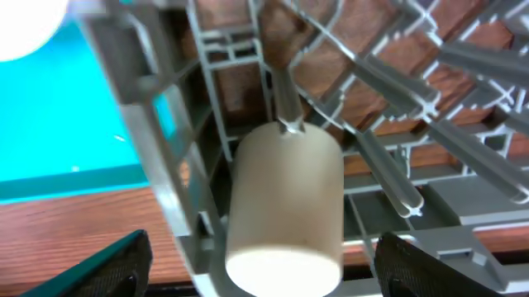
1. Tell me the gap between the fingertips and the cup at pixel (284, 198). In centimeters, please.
Approximately 3.4 cm
